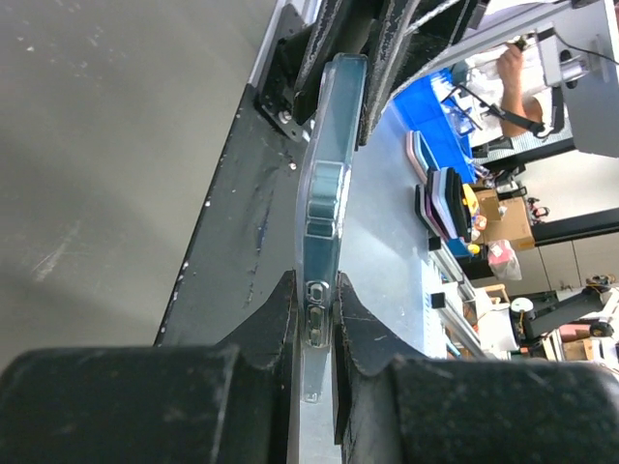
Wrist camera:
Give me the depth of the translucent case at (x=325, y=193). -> 8.1 cm
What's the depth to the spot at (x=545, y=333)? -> 89.2 cm
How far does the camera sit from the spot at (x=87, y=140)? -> 22.0 cm
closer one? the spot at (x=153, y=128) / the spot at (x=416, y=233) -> the spot at (x=153, y=128)
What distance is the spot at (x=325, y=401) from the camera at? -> 35.7 cm
